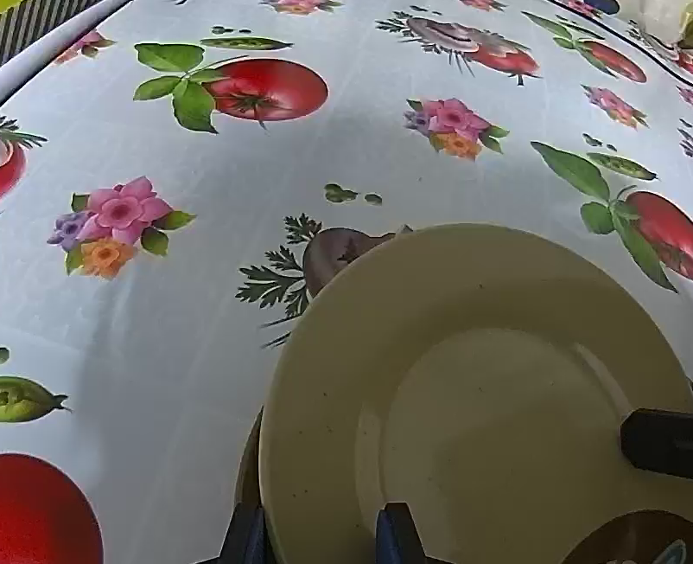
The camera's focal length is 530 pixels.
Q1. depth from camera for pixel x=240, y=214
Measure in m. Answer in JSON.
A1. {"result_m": 0.219}

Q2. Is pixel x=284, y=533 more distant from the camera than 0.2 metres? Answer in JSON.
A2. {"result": false}

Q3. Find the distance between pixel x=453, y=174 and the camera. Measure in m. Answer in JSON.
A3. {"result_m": 0.258}

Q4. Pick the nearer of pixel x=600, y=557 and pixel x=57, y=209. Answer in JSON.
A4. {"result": "pixel x=600, y=557"}

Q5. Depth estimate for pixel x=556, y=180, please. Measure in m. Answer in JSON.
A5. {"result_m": 0.274}

